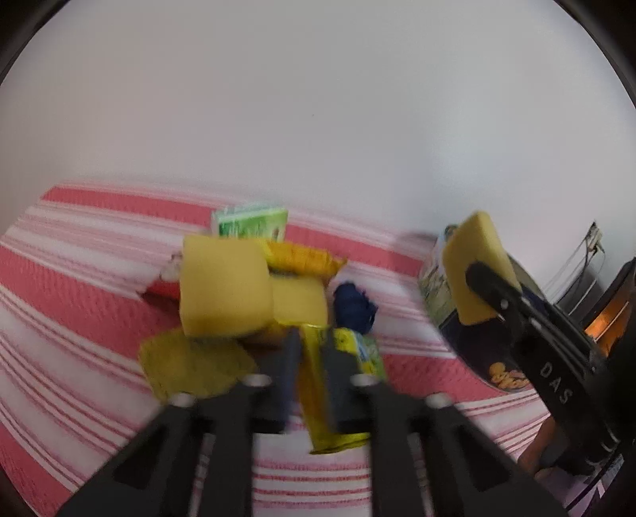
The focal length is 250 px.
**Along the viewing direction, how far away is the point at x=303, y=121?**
25.8 centimetres

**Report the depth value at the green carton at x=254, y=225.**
20.9 centimetres

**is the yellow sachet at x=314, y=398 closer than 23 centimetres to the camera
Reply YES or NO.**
YES

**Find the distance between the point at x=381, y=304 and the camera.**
24.7 centimetres

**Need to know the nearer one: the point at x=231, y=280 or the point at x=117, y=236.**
the point at x=231, y=280

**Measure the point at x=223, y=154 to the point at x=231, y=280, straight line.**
23.0 centimetres

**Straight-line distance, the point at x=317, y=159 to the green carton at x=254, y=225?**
15.2 centimetres

